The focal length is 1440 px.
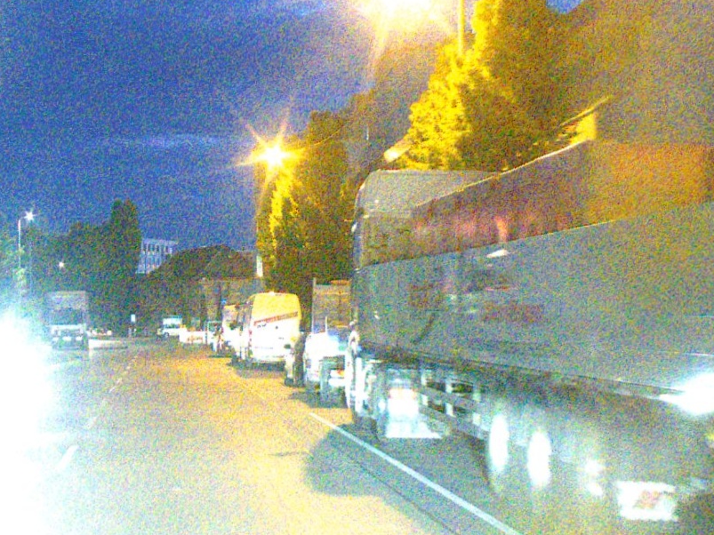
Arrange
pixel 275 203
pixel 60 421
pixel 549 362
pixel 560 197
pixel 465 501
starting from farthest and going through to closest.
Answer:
1. pixel 275 203
2. pixel 60 421
3. pixel 465 501
4. pixel 560 197
5. pixel 549 362

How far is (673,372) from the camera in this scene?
863cm

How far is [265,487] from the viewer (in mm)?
13633

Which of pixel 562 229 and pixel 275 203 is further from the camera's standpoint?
pixel 275 203

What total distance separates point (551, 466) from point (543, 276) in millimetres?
1470

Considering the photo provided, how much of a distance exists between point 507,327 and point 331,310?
1902 cm

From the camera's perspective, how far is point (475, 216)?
49.3ft

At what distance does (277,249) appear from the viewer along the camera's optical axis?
6569 centimetres

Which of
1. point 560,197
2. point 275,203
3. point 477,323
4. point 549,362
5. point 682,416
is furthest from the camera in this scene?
point 275,203

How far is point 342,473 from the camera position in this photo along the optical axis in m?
14.8

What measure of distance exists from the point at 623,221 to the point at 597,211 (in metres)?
1.53

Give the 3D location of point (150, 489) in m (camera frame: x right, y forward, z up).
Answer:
(-1.89, 13.09, -1.96)

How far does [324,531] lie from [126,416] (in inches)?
502

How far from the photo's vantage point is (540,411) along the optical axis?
11.7 m

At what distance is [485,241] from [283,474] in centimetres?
306

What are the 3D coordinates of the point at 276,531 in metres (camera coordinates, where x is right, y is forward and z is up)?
(-0.59, 10.63, -1.87)

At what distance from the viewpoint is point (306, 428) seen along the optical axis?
2078 centimetres

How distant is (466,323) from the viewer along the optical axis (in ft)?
46.2

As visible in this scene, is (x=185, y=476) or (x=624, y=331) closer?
(x=624, y=331)

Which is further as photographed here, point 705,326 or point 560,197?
point 560,197

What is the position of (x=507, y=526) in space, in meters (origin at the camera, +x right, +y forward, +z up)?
(1.16, 11.25, -1.92)

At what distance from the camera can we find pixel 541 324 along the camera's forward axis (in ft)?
37.6

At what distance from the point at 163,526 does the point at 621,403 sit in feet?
11.4
